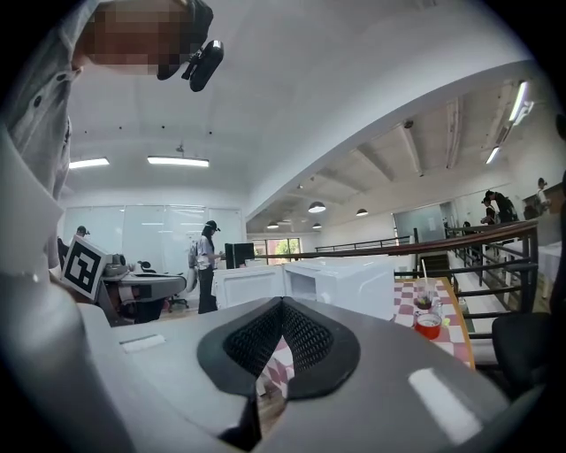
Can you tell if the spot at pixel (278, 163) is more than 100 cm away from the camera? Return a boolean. True
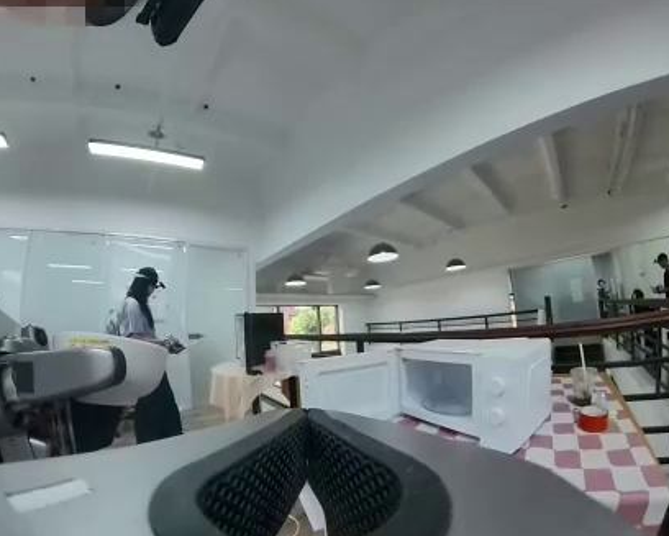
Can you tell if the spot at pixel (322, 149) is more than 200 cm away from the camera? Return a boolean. True
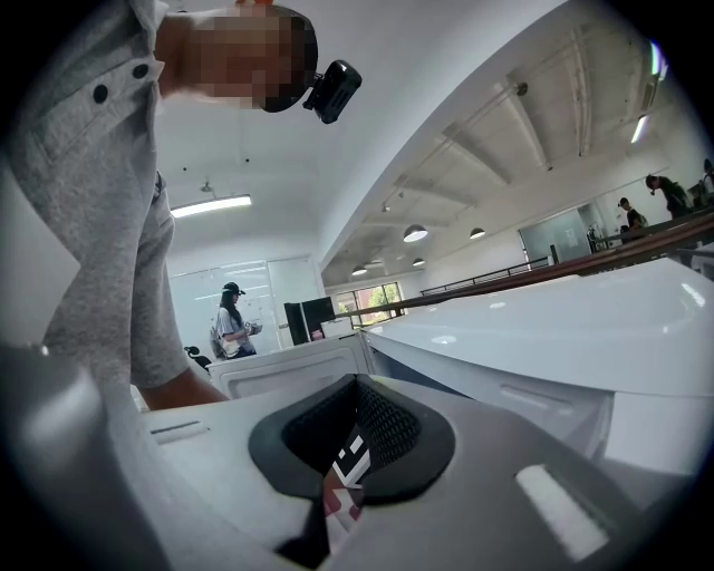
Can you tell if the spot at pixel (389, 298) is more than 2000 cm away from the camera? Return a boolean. False
